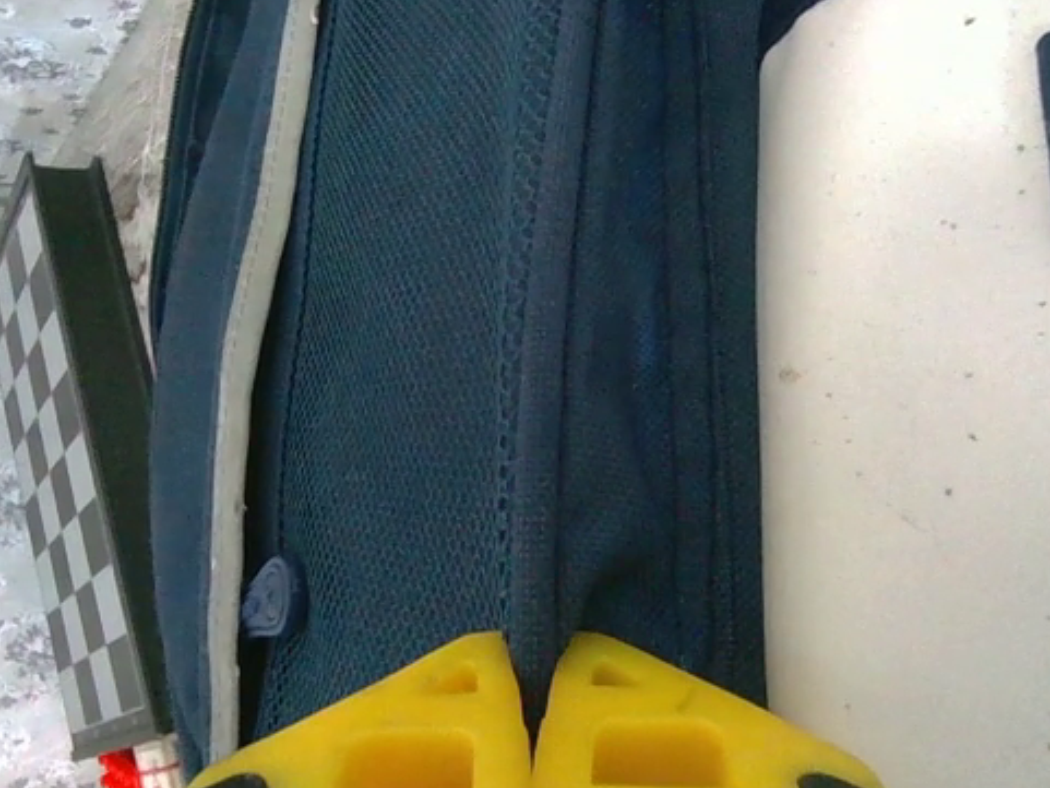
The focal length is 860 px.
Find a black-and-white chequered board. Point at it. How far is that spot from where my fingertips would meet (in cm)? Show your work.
Where the fingertips would meet: at (532, 681), depth: about 9.4 cm
Black-and-white chequered board: at (66, 330), depth: about 49.8 cm
Ahead = object depth - fingertip depth = 49.8 - 9.4 = 40.4 cm
Right of the fingertips: about -27.0 cm
Down from the fingertips: about -5.1 cm
Straight-line distance = sqrt(ahead^2 + right^2 + down^2) = sqrt(40.4^2 + (-27.0)^2 + (-5.1)^2) = 48.9 cm
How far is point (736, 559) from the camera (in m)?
0.104
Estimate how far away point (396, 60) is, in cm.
11.5
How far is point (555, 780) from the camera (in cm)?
6.3
